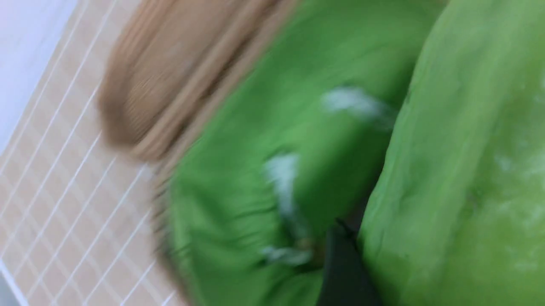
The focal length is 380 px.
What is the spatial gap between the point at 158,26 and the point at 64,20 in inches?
8.16

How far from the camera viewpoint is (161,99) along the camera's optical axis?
0.316m

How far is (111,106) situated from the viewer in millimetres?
349

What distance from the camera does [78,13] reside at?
1.498 feet

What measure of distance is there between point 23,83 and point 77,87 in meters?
0.082

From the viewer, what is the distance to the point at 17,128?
509 mm

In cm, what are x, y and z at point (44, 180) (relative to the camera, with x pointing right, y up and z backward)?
(-28.8, -2.8, -48.3)

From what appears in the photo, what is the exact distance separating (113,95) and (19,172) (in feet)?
0.844

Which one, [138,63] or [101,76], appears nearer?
[138,63]

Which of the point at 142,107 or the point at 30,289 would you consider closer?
the point at 142,107

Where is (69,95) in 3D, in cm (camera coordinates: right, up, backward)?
(-24.6, 7.5, -46.3)

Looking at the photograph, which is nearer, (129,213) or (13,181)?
(129,213)

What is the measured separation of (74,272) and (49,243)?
0.056m

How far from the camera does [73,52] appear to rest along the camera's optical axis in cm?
46.1

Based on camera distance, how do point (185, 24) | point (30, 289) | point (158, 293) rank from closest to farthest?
point (185, 24), point (158, 293), point (30, 289)

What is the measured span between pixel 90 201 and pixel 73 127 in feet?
0.302

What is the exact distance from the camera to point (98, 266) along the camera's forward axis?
0.438 meters

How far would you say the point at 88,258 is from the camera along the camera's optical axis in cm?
44.5

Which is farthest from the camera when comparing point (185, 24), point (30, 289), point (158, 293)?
point (30, 289)

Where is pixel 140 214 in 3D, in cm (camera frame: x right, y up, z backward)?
(-14.3, -6.0, -41.0)

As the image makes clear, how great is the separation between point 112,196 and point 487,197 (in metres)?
0.415

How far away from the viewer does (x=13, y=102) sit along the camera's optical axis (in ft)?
1.602

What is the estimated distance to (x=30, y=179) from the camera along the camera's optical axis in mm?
497
